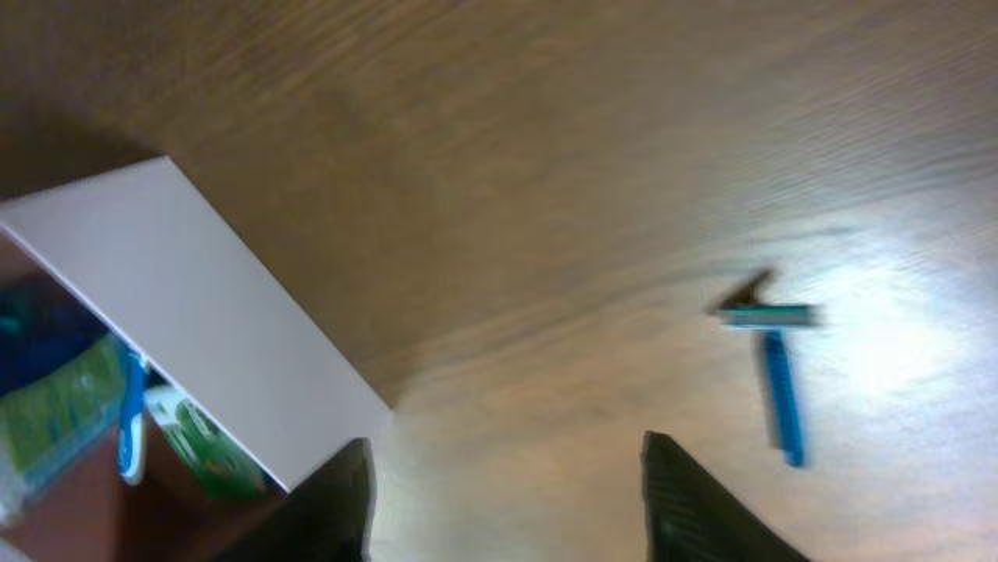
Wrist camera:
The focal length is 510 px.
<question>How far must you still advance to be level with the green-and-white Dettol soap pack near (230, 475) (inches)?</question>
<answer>6.3</answer>
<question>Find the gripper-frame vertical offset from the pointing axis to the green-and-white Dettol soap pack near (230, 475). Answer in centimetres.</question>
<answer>17.0 down</answer>
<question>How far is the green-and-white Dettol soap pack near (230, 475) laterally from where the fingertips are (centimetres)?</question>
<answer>16.6 left</answer>
